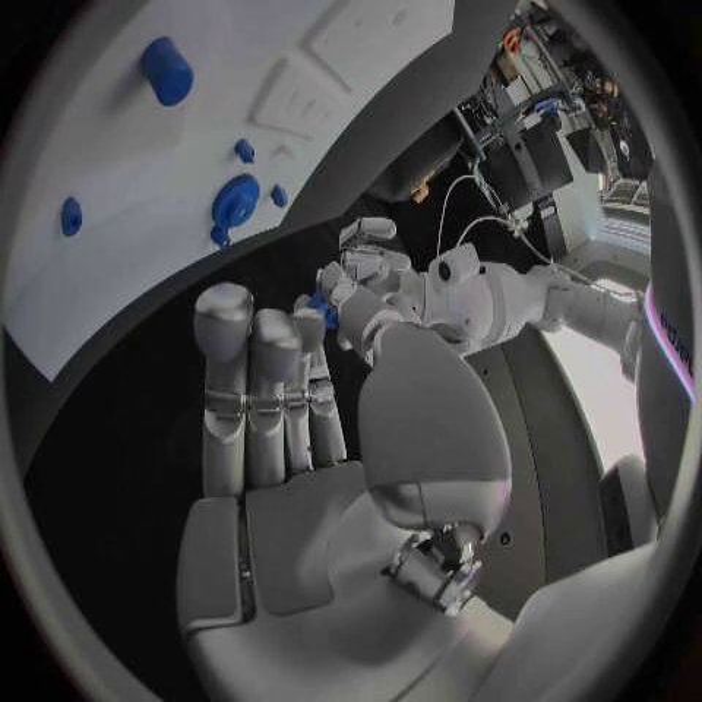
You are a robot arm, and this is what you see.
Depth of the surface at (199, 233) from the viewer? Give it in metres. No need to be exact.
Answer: 0.17 m from the camera.
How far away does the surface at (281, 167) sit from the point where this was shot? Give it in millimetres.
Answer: It's roughly 199 mm from the lens.
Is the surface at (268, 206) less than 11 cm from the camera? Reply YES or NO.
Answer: NO
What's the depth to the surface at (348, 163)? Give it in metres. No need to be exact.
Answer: It's 0.34 m away.
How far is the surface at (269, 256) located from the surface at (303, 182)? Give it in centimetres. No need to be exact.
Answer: ~72 cm
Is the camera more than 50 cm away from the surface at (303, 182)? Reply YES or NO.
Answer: NO
